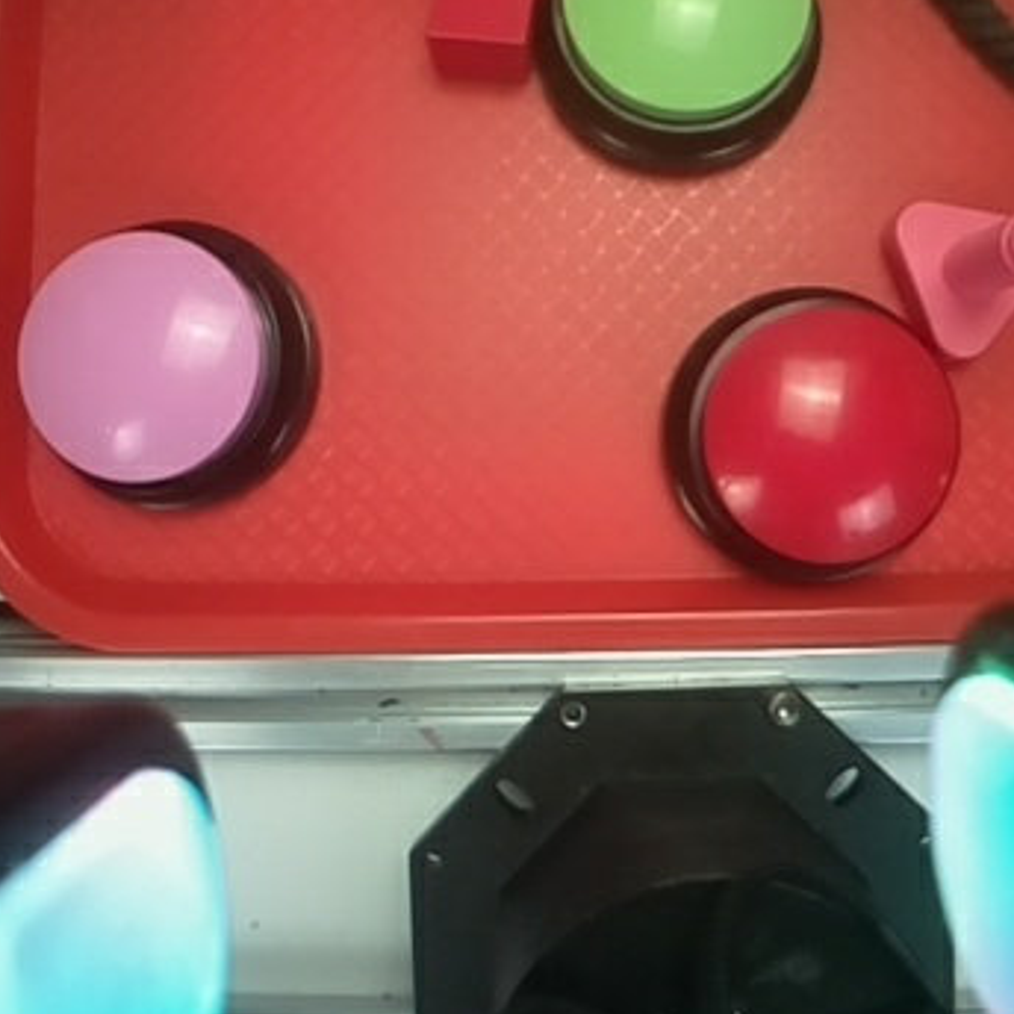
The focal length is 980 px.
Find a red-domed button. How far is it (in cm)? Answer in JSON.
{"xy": [820, 425], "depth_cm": 26.3}
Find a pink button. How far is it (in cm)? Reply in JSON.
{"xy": [142, 358], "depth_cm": 26.6}
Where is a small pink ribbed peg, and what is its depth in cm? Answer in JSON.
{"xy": [983, 263], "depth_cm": 27.3}
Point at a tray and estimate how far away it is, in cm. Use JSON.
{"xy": [313, 543], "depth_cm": 29.0}
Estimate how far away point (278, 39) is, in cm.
30.3
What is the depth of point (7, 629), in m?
0.293
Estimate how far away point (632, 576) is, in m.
0.292
